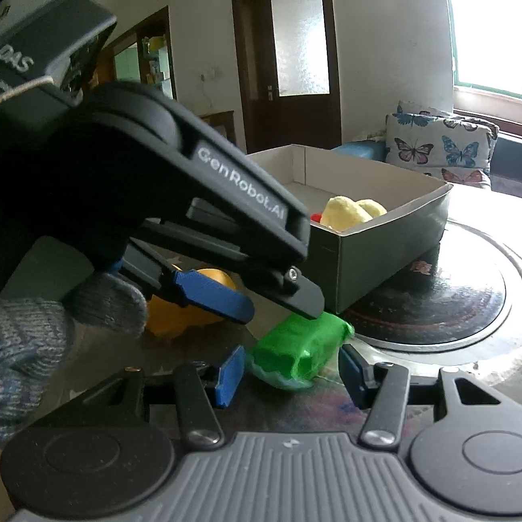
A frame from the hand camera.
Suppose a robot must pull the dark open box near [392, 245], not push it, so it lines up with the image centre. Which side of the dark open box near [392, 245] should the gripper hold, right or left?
left
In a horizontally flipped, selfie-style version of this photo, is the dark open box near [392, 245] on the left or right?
left
